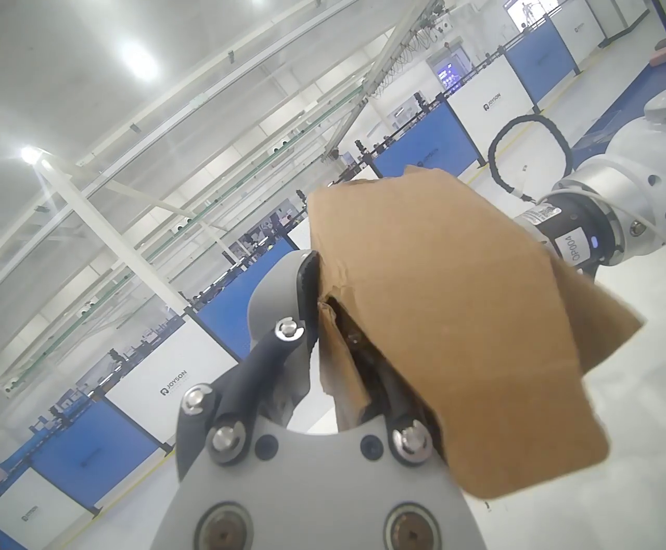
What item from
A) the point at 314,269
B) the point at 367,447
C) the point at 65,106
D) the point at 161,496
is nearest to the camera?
the point at 367,447

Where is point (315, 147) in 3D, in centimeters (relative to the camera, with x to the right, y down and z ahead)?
(-17.0, -283.6, 548.3)

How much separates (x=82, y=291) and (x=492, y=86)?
292.71 inches

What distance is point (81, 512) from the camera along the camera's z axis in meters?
2.896

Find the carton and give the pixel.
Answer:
(442, 323)

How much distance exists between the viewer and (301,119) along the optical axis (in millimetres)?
5357

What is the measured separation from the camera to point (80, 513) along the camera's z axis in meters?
2.887

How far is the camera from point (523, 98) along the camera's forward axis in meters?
3.420

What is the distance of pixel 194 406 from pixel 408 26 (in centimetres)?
665.9

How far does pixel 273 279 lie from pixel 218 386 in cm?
5.1

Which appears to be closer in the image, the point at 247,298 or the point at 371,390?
the point at 371,390

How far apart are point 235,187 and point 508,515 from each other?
5.798 meters

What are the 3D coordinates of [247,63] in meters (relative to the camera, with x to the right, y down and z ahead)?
(-1.318, -3.667, 4.134)

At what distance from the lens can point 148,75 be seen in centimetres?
335.1

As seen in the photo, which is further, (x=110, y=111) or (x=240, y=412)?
(x=110, y=111)

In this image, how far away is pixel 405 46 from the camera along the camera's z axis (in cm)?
463.1

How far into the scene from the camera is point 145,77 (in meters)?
3.362

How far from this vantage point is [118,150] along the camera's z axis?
3.865 meters
